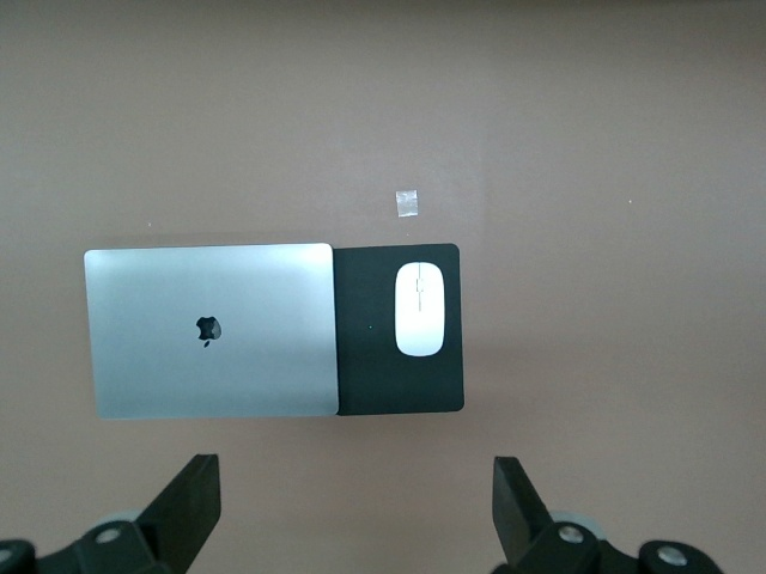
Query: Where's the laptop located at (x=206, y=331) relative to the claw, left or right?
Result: Left
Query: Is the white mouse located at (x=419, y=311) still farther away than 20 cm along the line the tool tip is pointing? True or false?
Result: True
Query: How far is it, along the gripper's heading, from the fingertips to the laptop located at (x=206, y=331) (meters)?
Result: About 0.393 m
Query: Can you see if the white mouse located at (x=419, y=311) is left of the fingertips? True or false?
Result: False
